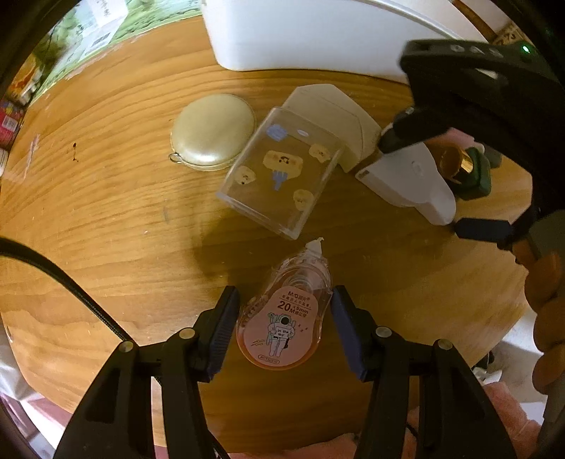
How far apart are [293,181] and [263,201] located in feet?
0.067

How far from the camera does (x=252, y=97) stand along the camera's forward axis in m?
0.136

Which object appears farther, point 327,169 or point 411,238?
point 411,238

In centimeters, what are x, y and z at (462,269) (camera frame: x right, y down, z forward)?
(17.3, 3.2, 15.6)

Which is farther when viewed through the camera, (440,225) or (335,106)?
(440,225)

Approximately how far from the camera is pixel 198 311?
0.128 metres

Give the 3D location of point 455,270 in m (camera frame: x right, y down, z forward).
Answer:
(0.160, 0.032, 0.154)

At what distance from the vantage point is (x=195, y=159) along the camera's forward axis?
11.2 centimetres

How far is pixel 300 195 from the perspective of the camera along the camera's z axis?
12.1 centimetres

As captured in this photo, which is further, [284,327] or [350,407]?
[350,407]

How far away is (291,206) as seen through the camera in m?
0.120

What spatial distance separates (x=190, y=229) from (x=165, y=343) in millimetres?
79

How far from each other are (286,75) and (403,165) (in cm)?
11.5

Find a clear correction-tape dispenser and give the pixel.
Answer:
(283, 318)

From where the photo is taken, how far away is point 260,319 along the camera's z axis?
104mm

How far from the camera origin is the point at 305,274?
0.111m

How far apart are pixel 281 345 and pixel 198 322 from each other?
4.5cm

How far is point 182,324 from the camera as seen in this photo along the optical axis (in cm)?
12.6

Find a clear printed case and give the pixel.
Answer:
(279, 173)
